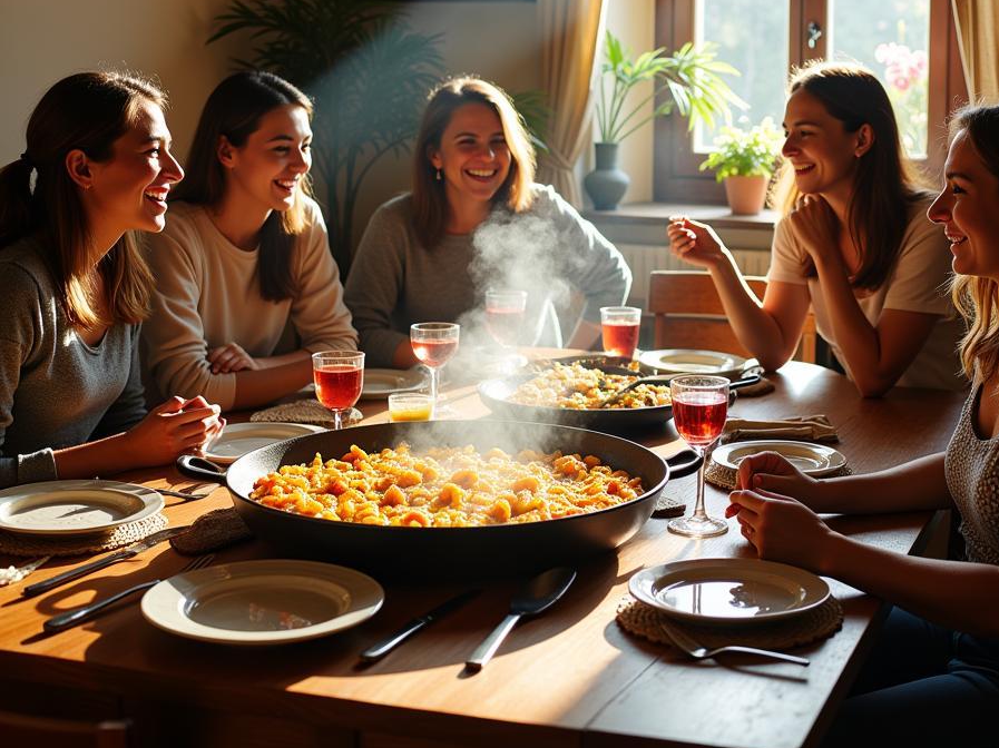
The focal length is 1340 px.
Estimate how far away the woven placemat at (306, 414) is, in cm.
228.9
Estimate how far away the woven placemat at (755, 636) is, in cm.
140.4
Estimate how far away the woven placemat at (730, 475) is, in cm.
196.1
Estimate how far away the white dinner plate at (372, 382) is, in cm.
258.2
